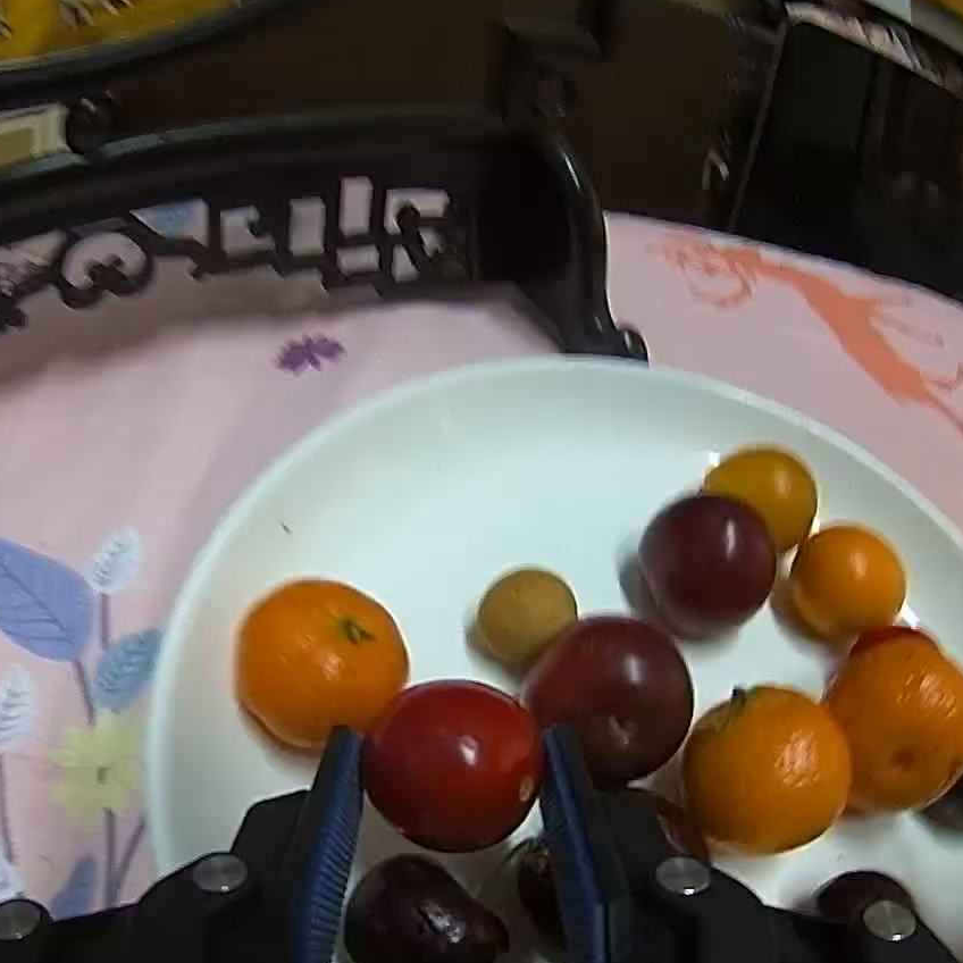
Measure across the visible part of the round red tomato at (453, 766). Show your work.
Real size ≈ 3.0 cm
Opposite edges: (453, 680), (453, 852)
Apparent size = 852 - 680 = 172 px
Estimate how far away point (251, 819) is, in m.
0.095
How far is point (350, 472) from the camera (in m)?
0.189
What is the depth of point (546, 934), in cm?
12.9
